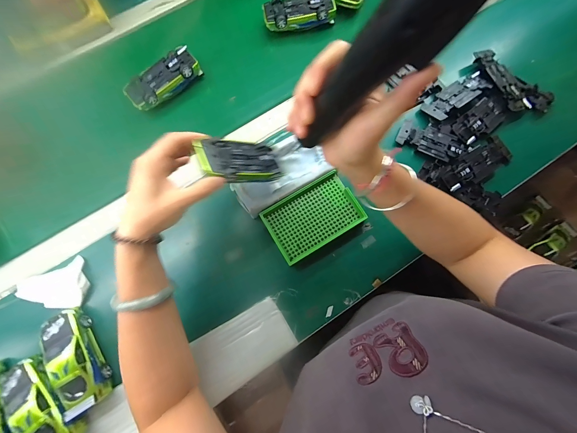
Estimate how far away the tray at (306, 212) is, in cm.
38.9
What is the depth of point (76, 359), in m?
0.320
